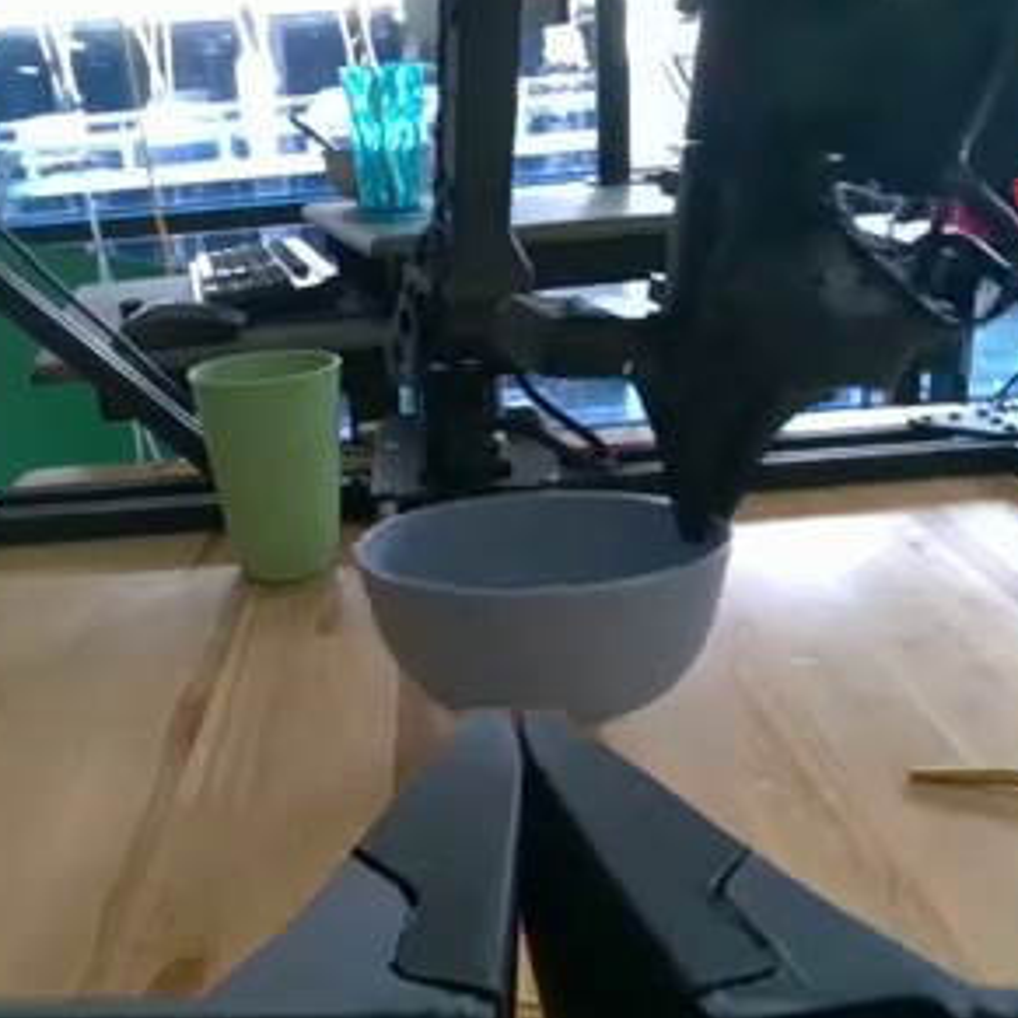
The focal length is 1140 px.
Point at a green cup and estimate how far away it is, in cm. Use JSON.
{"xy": [264, 393], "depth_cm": 62.2}
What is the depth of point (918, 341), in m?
0.375
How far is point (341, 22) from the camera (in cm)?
327.2
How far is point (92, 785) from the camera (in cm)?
47.1
